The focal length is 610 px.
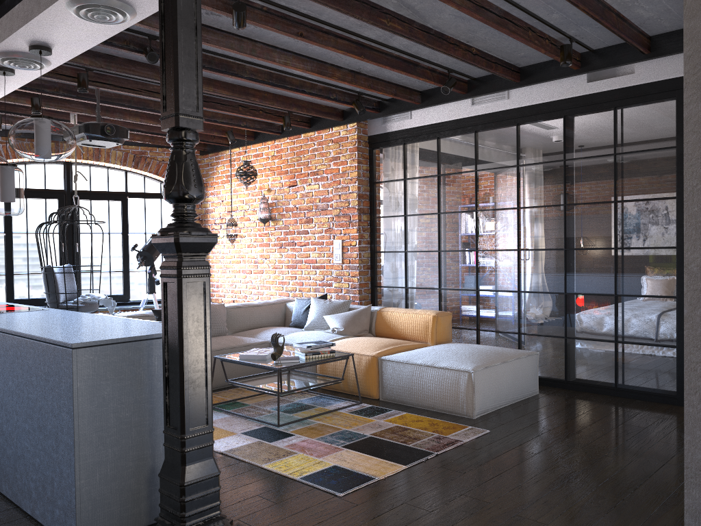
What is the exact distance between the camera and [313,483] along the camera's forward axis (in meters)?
3.10

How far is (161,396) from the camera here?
267cm

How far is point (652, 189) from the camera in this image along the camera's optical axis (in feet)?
15.3

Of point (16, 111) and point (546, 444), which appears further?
point (16, 111)

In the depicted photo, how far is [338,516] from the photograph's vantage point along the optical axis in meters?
2.73

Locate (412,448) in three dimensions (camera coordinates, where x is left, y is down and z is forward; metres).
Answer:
(-0.37, 1.09, 3.64)

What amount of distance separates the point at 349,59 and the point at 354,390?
2682mm

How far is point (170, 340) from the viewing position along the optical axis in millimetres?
2433

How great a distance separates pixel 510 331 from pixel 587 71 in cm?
228

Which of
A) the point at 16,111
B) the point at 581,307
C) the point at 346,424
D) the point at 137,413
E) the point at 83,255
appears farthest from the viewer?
the point at 83,255

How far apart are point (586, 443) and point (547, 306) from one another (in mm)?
1747

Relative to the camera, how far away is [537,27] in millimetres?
4202

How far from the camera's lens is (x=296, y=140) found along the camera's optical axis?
23.4 ft

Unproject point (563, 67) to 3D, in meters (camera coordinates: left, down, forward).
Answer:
(-1.71, -1.60, 4.86)

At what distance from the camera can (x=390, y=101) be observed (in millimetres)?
6080

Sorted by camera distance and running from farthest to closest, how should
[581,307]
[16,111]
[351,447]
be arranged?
[16,111], [581,307], [351,447]

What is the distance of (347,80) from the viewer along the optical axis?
5.08 meters

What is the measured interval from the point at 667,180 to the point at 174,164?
3795 millimetres

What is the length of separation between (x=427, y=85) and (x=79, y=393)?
4.30 metres

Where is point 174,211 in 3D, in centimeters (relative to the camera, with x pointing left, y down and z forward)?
(70, -22, 243)

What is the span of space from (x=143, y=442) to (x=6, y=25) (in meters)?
2.48

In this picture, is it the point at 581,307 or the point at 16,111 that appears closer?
the point at 581,307

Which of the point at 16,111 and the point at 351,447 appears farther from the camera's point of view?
the point at 16,111
